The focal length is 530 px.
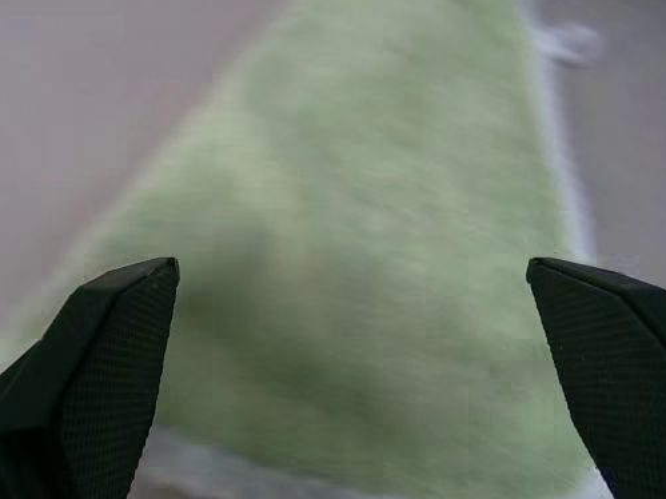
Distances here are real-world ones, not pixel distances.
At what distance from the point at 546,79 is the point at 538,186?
0.238ft

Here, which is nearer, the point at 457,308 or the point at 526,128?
the point at 457,308

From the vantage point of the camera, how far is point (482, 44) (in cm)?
26.4

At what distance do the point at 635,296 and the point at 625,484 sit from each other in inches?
1.07

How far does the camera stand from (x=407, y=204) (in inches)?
7.74

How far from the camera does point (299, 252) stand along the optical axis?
0.172 meters

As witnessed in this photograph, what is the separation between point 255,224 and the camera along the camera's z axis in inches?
6.85

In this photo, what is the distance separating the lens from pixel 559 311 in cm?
9.7

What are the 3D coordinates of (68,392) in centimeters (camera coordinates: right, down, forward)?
(-3.1, 1.7, 6.0)

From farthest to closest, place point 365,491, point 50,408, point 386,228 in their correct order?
1. point 386,228
2. point 365,491
3. point 50,408

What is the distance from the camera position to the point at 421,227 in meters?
0.192

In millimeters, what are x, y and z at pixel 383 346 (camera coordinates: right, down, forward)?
(15, 29, 160)

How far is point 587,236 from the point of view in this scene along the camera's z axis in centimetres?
21.6

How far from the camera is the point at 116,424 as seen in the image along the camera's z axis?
7.4 cm

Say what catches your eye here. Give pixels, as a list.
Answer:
- towel (431,111)

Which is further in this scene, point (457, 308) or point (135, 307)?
point (457, 308)

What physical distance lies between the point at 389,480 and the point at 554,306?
0.069m

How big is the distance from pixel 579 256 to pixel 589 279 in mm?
130
